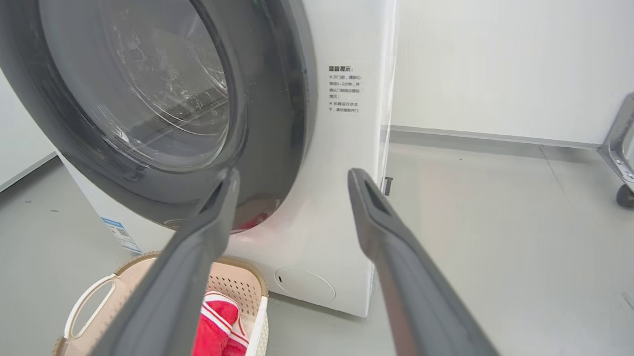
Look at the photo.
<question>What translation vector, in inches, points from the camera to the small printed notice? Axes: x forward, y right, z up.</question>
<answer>10.0, 2.3, 3.3</answer>
